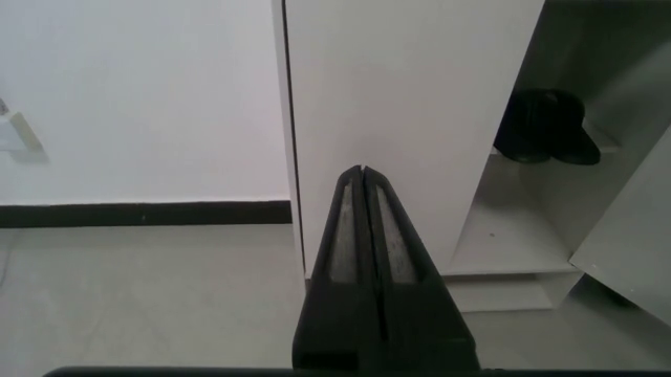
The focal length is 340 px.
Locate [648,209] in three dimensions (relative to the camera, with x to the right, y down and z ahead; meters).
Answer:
(0.498, 0.026, 0.538)

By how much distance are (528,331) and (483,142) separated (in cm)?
51.8

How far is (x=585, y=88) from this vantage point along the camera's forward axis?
0.66 m

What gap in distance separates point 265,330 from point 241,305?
0.280 feet

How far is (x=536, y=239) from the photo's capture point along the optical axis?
0.73 meters

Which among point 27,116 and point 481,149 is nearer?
point 481,149

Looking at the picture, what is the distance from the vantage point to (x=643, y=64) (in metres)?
0.54

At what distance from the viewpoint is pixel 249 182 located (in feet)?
2.84

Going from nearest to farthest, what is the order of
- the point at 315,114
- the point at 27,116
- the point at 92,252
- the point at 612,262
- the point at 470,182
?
the point at 315,114
the point at 470,182
the point at 612,262
the point at 27,116
the point at 92,252

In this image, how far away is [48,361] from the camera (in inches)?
27.10

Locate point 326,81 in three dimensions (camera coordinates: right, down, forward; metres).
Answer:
(-0.009, -0.129, 0.394)

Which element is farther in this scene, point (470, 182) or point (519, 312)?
point (519, 312)

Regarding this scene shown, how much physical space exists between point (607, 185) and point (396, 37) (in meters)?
0.51

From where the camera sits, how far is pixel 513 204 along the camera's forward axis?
799 millimetres

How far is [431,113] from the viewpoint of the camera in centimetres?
43.1

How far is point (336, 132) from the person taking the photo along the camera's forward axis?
438 millimetres

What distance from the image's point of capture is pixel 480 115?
1.438ft

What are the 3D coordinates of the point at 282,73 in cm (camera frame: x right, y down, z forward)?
(-5.7, -13.2, 37.7)

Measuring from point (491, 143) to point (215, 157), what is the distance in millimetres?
606

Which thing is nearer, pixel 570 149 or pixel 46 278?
pixel 570 149

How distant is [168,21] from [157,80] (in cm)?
12.1

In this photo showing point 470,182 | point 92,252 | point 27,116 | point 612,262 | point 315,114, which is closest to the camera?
point 315,114

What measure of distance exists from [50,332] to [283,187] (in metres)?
0.59
